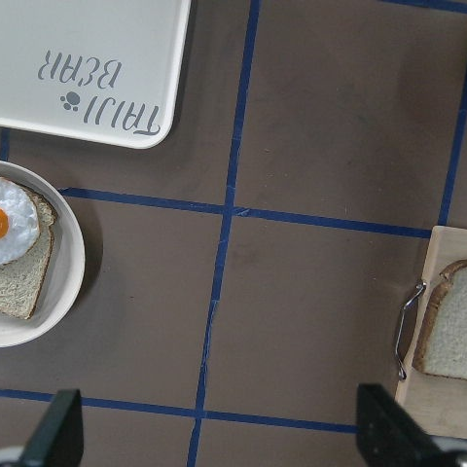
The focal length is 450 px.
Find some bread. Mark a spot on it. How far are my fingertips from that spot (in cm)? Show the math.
Where the fingertips would meet: pixel (216, 396), depth ≈ 16.0 cm
Bread: pixel (454, 344), depth ≈ 48.9 cm
Forward = object depth − fingertip depth = 48.9 − 16.0 = 32.9 cm
Right of the fingertips ≈ 28.3 cm
Down from the fingertips ≈ 6.3 cm
Distance = √(forward² + right² + down²) = √(32.9² + 28.3² + 6.3²) = 43.9 cm
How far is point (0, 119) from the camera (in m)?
0.474
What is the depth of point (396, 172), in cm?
48.9
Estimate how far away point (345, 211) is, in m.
0.494
